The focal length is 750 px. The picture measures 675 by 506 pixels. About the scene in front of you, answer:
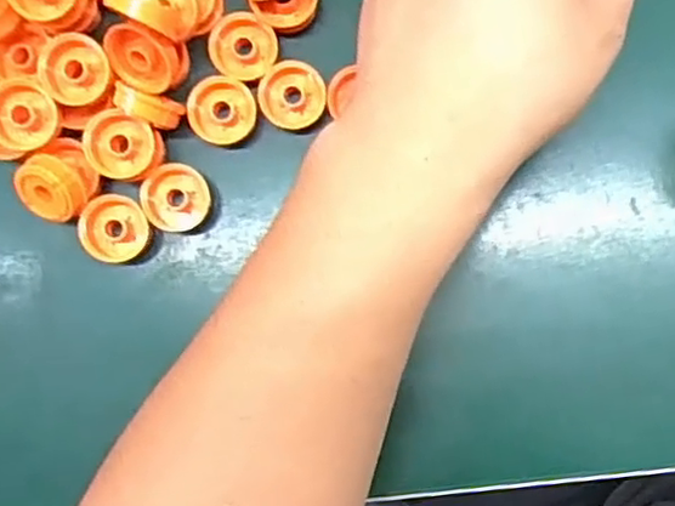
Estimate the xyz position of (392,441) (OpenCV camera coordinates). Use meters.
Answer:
(0.023, 0.076, 0.296)

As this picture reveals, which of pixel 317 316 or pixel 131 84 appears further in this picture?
pixel 131 84

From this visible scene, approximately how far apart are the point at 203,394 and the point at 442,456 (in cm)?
10.3

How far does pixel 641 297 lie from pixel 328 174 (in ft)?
0.471

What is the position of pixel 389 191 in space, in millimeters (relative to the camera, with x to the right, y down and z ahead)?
(17, -18, 231)

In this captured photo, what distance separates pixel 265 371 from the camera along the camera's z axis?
0.775 ft

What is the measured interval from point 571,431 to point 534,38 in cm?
15.9

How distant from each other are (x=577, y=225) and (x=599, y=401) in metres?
0.074

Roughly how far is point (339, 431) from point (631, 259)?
14.2 cm

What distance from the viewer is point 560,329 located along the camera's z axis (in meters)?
0.300

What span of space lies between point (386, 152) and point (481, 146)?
0.094 ft

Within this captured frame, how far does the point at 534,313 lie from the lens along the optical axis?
0.302 metres

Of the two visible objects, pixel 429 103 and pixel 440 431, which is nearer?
pixel 429 103

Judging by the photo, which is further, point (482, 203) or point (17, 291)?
point (17, 291)

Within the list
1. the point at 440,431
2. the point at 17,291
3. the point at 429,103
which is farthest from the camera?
the point at 17,291

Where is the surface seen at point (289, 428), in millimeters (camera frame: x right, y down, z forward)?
(-14, 55, 234)

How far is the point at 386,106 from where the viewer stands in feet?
0.776

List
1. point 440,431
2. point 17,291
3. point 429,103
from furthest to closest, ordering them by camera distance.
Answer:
1. point 17,291
2. point 440,431
3. point 429,103

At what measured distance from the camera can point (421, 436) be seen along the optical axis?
0.975 feet

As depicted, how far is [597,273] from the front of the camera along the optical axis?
0.298m

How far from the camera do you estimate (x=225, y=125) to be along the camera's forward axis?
31.8 cm

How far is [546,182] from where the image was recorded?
0.998 ft

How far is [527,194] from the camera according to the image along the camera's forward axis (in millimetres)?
304
